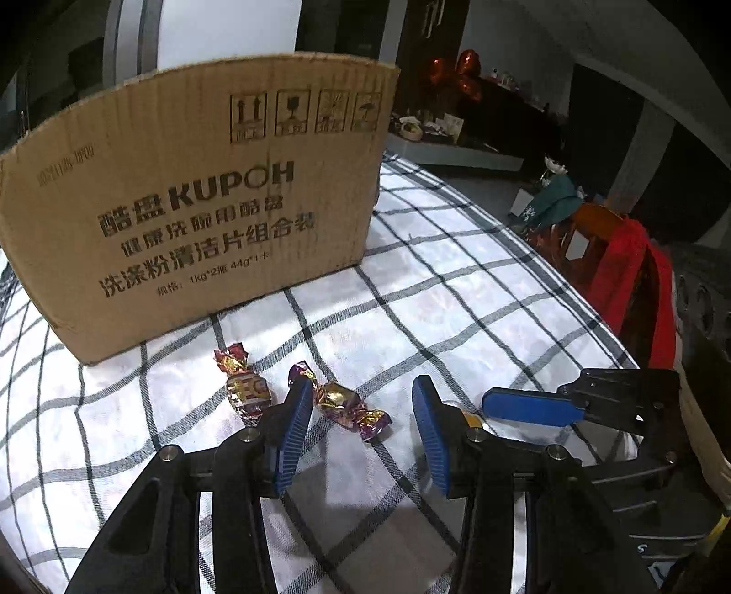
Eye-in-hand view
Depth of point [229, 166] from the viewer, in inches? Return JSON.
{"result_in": 4.2}
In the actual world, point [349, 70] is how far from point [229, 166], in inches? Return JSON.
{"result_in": 3.0}
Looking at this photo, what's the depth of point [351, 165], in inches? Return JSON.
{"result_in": 5.8}
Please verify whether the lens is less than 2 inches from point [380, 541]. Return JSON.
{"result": false}
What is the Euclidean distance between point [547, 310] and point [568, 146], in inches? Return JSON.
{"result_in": 181.7}
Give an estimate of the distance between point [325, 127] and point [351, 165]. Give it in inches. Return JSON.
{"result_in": 1.2}
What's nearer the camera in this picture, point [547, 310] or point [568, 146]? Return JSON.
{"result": "point [547, 310]"}
